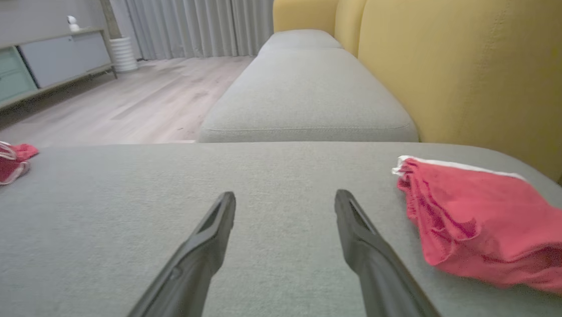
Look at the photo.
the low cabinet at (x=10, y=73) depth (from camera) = 169 cm
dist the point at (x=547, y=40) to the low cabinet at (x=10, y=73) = 271 cm
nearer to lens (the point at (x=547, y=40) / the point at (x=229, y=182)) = The point at (x=229, y=182)
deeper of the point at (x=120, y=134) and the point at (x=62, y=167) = The point at (x=120, y=134)
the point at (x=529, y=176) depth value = 34 cm
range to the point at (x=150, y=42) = 363 cm
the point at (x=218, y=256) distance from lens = 8 cm
